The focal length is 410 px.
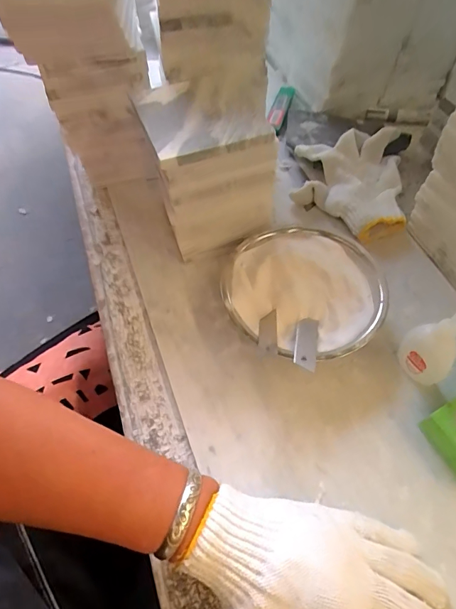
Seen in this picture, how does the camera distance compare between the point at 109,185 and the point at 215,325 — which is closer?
the point at 215,325

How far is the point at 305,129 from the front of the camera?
55.9 centimetres

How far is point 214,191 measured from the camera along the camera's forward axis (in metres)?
0.370

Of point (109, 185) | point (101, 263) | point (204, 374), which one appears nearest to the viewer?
point (204, 374)

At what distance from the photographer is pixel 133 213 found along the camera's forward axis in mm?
492

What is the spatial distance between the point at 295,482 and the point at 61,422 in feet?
0.608

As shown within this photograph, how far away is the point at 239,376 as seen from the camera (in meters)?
0.376

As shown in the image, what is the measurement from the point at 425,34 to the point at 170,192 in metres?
0.448

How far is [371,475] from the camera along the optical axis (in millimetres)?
326

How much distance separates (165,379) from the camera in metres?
0.381

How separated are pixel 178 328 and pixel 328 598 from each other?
0.245 meters

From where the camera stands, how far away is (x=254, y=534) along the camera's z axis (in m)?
0.260

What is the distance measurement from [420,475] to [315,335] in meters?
0.139

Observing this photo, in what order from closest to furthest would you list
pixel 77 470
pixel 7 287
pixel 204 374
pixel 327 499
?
pixel 77 470 < pixel 327 499 < pixel 204 374 < pixel 7 287

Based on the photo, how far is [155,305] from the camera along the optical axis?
41.9 centimetres

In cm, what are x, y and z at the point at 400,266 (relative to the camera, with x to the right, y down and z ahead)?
(18.6, -4.1, 44.4)

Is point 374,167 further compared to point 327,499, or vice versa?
point 374,167

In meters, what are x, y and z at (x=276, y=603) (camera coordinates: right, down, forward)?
(0.029, 0.176, 0.239)

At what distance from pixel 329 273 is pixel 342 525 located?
213 millimetres

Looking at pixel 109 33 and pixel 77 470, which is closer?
pixel 77 470

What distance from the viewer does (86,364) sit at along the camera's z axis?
49.3 cm

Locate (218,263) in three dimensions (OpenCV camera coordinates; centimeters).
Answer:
(-1.0, -4.3, 42.8)

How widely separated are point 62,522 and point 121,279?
25.8 cm
